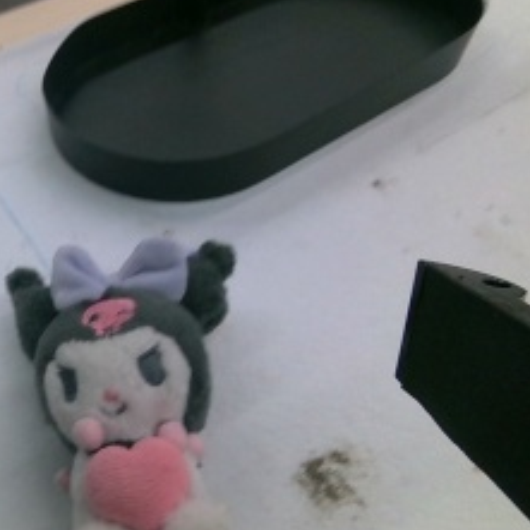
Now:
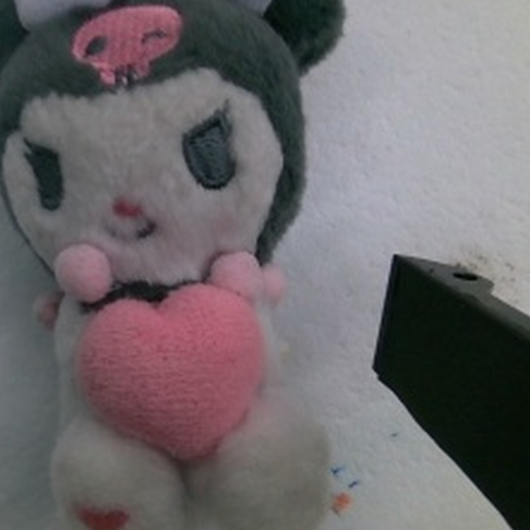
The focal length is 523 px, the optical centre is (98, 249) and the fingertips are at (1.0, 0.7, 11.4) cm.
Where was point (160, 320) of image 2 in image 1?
[129, 452]
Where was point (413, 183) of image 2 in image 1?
[297, 398]
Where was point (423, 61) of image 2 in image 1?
[292, 326]
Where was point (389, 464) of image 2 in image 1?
out of view
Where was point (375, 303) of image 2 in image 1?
[284, 478]
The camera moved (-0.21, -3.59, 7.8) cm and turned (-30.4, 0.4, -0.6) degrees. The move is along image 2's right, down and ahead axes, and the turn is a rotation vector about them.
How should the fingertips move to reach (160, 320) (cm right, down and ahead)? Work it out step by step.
In image 1: (129, 452)
Lens distortion: small
Without the rotation = (129, 452) rotated by (30.4, -0.4, 0.6) degrees = (123, 165)
Disparity in y = 165 - 320 = -155 px
Pixels from centre = 165 - 249 = -84 px
Depth = (focal length * move down - pixels from centre * move ahead) / disparity = (523 * (-3.59) - (-84) * 7.8) / (-155) = (-1877.57 - (-655.2)) / (-155) = -1222.37 / (-155) = 7.9 cm
Right of the camera = (x - centre x) * depth / focal length = (160 - 98) * 7.9 / 523 = 0.9 cm
Down from the camera = (y - centre y) * depth / focal length = (320 - 249) * 7.9 / 523 = 1.1 cm
Offset = (right, down, depth) - fingertips = (0.9, 1.1, 7.9) - (1.0, 0.7, 11.4) = (-0.1, 0.4, -3.5) cm
Would closing now pinch that exact spot? maybe
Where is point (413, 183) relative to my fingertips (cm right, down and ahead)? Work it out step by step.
In image 1: (297, 398)
Lens distortion: small
Without the rotation = (297, 398) rotated by (30.4, -0.4, 0.6) degrees = (291, 116)
Disparity in x = 291 - 413 = -122 px
Pixels from centre = 291 - 98 = 193 px
Depth = (focal length * move right - pixels from centre * move ahead) / disparity = (523 * (-0.21) - 193 * 7.8) / (-122) = (-109.83 - 1505.4) / (-122) = -1615.23 / (-122) = 13.2 cm
Right of the camera = (x - centre x) * depth / focal length = (413 - 98) * 13.2 / 523 = 8.0 cm
Down from the camera = (y - centre y) * depth / focal length = (183 - 249) * 13.2 / 523 = -1.7 cm
Offset = (right, down, depth) - fingertips = (8.0, -1.7, 13.2) - (1.0, 0.7, 11.4) = (7.0, -2.4, 1.8) cm
Would closing now pinch that exact spot? no
